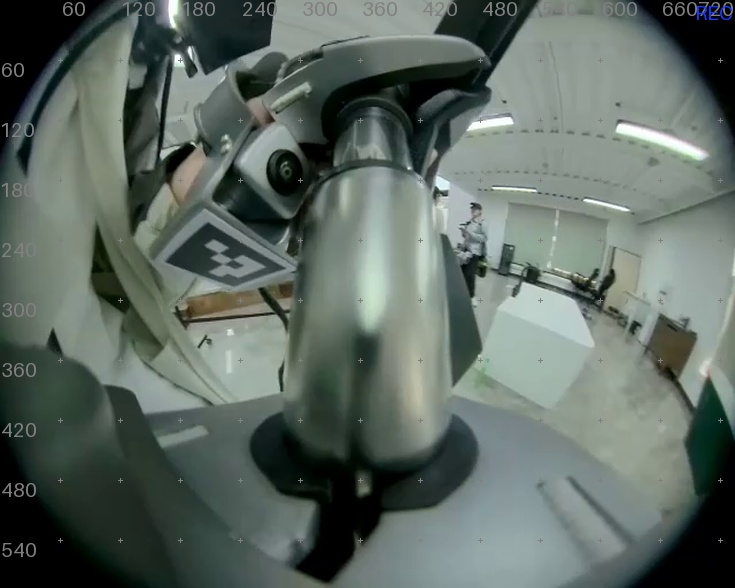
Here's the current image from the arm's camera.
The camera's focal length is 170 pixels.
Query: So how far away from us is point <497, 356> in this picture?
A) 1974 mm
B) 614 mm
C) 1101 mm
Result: C) 1101 mm
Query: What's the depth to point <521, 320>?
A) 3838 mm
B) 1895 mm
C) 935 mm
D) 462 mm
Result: C) 935 mm
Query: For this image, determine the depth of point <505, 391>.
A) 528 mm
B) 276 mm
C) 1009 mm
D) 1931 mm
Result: C) 1009 mm
